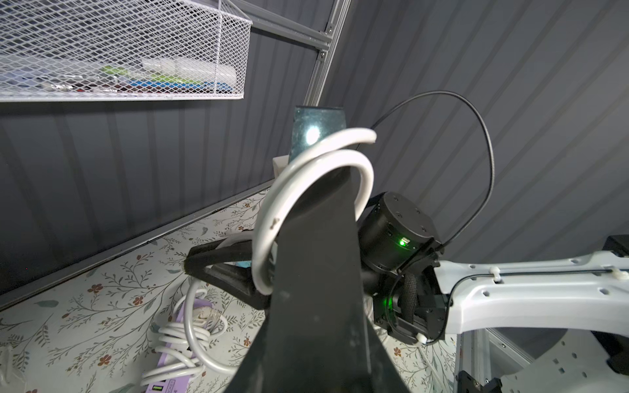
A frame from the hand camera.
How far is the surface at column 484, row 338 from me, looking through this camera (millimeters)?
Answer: The camera is 619 mm from the surface at column 484, row 338.
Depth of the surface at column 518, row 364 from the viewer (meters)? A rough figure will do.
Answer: Roughly 0.60 m from the viewpoint.
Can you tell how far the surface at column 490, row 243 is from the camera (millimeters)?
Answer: That's 592 mm.
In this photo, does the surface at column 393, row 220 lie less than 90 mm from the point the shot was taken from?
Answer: no
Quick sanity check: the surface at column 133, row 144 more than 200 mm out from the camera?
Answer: yes
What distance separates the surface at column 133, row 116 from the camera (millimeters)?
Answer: Looks like 377 mm.
